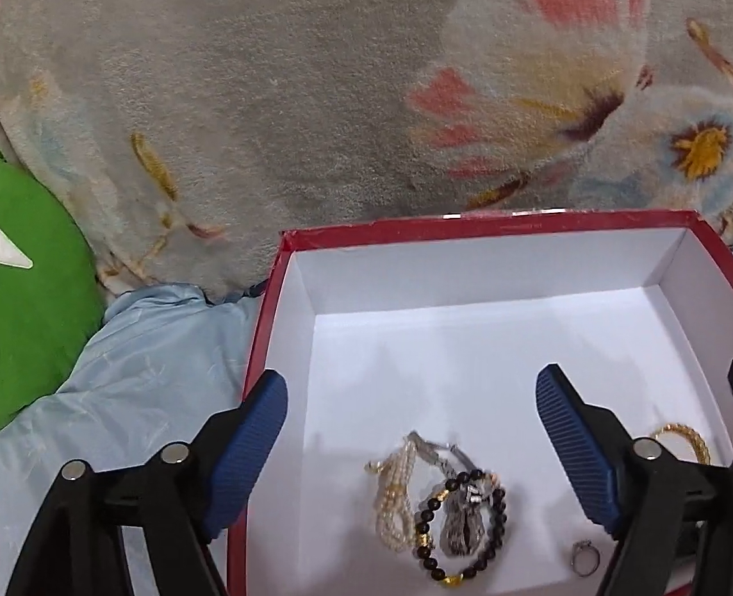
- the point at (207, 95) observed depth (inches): 9.6
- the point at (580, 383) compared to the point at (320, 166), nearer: point at (580, 383)
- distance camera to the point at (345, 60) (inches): 8.7
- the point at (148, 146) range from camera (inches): 10.8
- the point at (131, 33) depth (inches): 7.8
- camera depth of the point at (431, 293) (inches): 11.8
